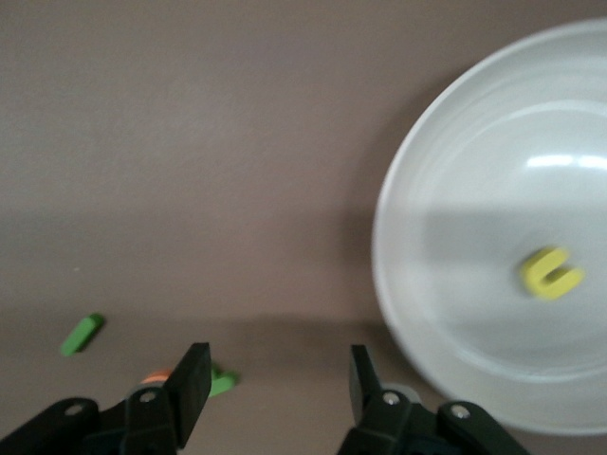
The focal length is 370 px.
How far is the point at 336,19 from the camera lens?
194 millimetres

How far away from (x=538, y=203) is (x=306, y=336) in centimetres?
14.8

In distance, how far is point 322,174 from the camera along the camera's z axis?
0.21 m

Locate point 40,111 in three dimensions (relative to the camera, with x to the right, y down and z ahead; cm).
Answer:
(-15.8, -7.0, 21.6)

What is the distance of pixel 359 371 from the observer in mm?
131

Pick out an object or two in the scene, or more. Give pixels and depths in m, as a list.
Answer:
- beige plate (474, 190): 0.194 m

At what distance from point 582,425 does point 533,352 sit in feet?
0.13

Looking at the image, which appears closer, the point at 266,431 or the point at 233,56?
the point at 233,56

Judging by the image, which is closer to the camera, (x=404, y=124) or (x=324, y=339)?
(x=404, y=124)

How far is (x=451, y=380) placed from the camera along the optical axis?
0.640 ft

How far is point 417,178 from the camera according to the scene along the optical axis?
0.617ft

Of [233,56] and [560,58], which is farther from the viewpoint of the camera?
[233,56]

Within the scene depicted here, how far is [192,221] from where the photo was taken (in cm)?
21.7

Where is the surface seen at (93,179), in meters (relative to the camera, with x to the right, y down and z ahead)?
(-0.128, -0.030, 0.219)

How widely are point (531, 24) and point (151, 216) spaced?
0.762 ft

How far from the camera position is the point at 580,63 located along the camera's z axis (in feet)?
0.57

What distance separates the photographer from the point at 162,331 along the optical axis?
0.23 metres

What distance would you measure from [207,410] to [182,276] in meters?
0.09
